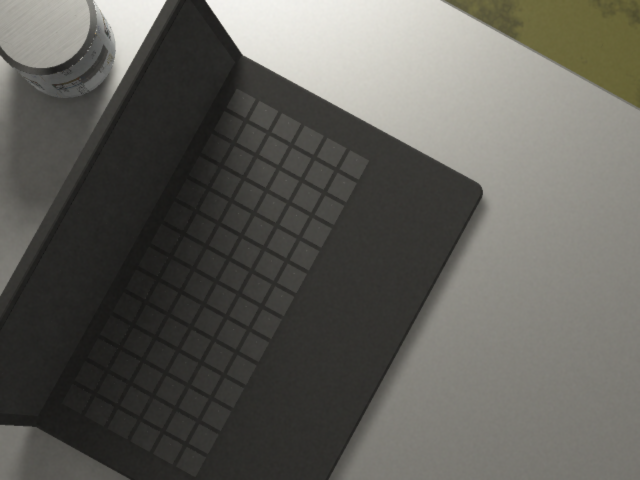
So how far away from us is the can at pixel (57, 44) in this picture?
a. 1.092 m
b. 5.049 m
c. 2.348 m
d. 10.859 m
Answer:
a
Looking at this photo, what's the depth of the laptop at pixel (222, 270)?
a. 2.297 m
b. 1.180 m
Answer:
b
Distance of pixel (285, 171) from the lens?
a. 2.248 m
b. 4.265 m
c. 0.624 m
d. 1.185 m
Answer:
d
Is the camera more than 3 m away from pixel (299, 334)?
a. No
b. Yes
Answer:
a
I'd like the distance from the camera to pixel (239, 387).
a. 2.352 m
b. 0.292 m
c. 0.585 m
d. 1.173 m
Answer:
d
